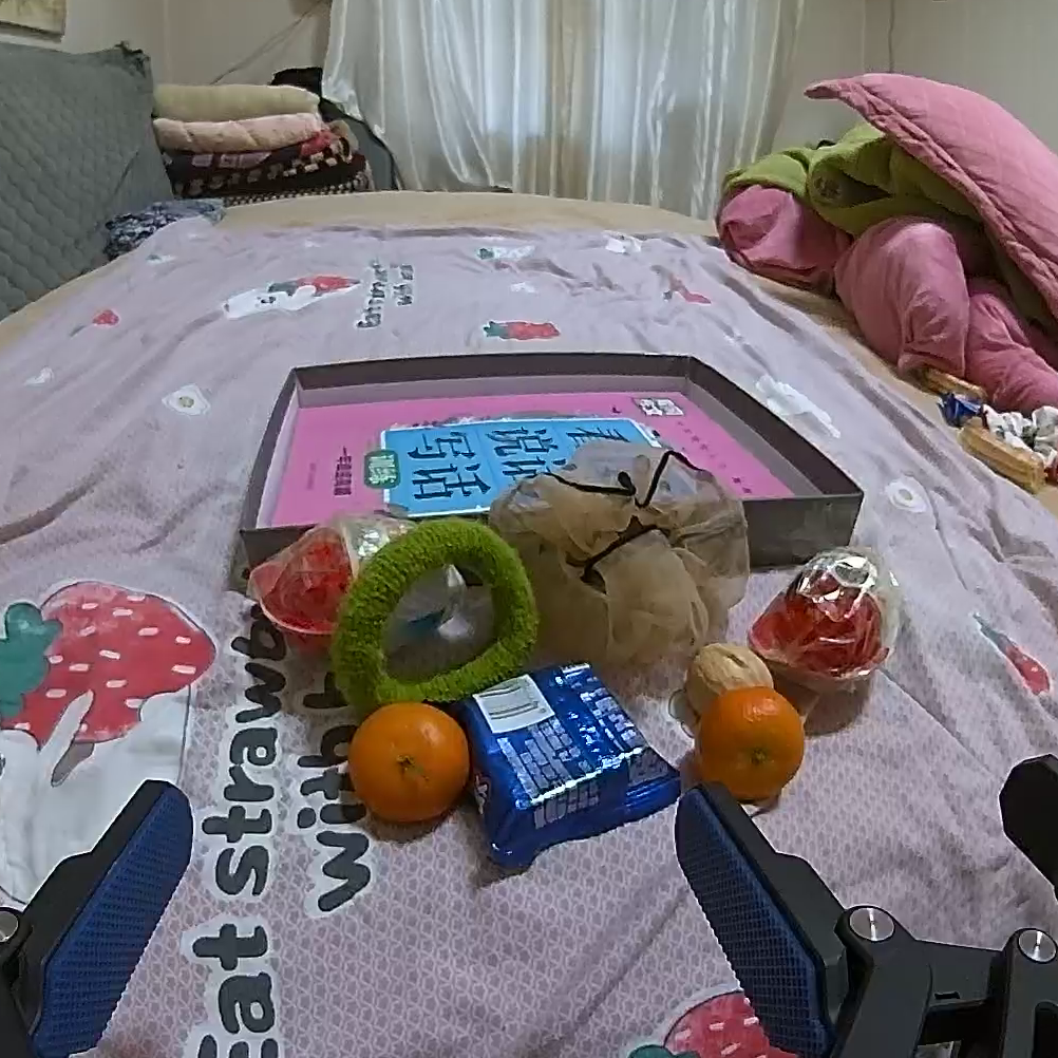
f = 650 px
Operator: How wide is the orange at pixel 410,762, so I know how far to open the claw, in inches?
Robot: It measures about 1.5 in.
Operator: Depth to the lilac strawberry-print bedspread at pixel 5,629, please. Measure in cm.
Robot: The lilac strawberry-print bedspread at pixel 5,629 sits about 24.7 cm away.
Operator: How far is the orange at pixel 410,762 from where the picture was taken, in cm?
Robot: I'd say 18.8 cm.
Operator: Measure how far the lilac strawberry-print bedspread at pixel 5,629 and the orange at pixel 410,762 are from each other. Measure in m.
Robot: approx 0.198 m
